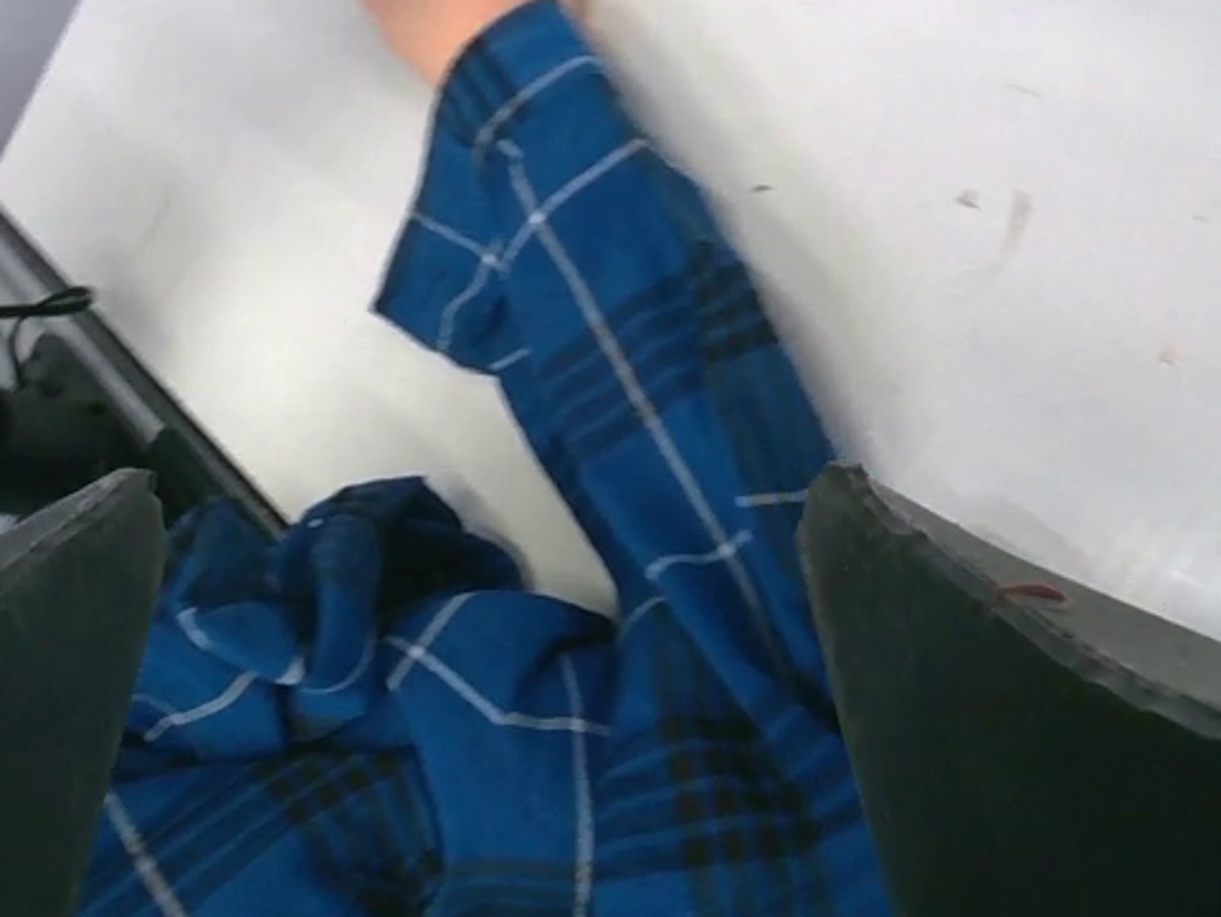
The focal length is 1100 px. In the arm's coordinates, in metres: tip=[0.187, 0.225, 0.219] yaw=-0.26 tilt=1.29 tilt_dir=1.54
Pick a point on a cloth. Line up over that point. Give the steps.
Cloth: at (444, 766)
Where the gripper would land: (946, 607)
Error right in the image ≈ -0.113 m
Error up in the image ≈ -0.041 m
Image right, in the arm's axes = (cos(yaw), sin(yaw)) = (cos(-0.26), sin(-0.26)) = (0.966, -0.257)
Image up, in the arm's axes = (-sin(yaw), cos(yaw)) = (0.257, 0.966)
Move = error right * image right + error up * image up = -0.113 * (0.966, -0.257) + (-0.041) * (0.257, 0.966) = (-0.120, -0.011) m
Target = tip + move = (0.187, 0.225) + (-0.120, -0.011) = (0.067, 0.214) m
Length of the move = sqrt((-0.120)^2 + (-0.011)^2) = 0.121 m
Lined up before the move (within 0.02 m)? 0.121 >= 0.02, so no
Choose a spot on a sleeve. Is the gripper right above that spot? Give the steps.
Sleeve: at (563, 282)
Where the gripper would land: (946, 607)
Error right in the image ≈ -0.092 m
Error up in the image ≈ 0.105 m
Image right, in the arm's axes = (cos(yaw), sin(yaw)) = (cos(-0.26), sin(-0.26)) = (0.966, -0.257)
Image up, in the arm's axes = (-sin(yaw), cos(yaw)) = (0.257, 0.966)
Move = error right * image right + error up * image up = -0.092 * (0.966, -0.257) + 0.105 * (0.257, 0.966) = (-0.062, 0.125) m
Target = tip + move = (0.187, 0.225) + (-0.062, 0.125) = (0.125, 0.350) m
Length of the move = sqrt((-0.062)^2 + 0.125^2) = 0.140 m
Lined up (within 0.02 m)? 0.140 >= 0.02, so no
